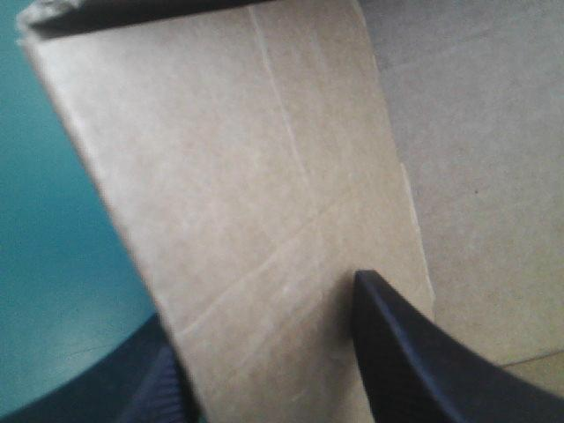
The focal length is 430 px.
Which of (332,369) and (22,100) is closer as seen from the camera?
(332,369)

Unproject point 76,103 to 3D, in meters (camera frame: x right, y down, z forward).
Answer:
(-0.029, -0.012, 0.063)

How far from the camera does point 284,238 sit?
104mm

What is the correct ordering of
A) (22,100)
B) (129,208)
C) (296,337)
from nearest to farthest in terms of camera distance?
(129,208), (296,337), (22,100)

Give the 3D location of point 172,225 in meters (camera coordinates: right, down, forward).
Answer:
(-0.019, 0.006, 0.076)

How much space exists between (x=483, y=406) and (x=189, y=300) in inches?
1.90

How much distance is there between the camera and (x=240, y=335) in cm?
8.7

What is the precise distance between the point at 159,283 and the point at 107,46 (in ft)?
0.128

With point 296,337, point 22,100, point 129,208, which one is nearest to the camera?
point 129,208

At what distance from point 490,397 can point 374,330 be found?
0.116ft

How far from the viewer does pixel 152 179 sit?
74 mm

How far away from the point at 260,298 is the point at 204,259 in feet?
0.061

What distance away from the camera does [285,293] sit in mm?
101

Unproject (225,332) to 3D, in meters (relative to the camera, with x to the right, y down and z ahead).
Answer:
(-0.010, 0.028, 0.084)

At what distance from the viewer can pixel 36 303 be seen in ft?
0.827

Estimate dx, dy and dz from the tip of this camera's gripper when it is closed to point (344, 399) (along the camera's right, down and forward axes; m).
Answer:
(0.016, 0.026, 0.000)

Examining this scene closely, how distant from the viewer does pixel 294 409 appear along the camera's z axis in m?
0.101

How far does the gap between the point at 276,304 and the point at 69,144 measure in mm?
215

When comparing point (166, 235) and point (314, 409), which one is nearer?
point (166, 235)

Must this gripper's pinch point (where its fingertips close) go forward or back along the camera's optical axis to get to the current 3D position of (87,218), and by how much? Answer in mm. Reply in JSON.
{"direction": "forward", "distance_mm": 139}

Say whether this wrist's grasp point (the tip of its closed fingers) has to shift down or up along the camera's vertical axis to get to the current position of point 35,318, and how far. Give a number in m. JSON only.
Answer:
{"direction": "down", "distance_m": 0.042}

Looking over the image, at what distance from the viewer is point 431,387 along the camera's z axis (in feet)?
0.217

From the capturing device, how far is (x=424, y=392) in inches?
2.63

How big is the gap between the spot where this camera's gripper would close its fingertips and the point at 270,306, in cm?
2.5

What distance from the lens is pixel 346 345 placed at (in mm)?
124

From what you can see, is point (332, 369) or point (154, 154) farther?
point (332, 369)
